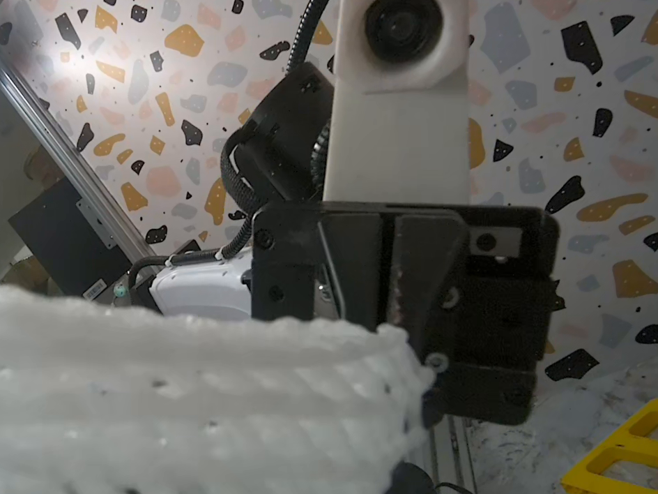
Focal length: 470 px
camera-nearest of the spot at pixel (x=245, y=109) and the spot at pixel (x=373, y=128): The spot at pixel (x=373, y=128).
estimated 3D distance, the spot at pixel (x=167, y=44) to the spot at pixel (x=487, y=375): 685 mm.
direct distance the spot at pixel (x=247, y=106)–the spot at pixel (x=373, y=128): 585 mm.
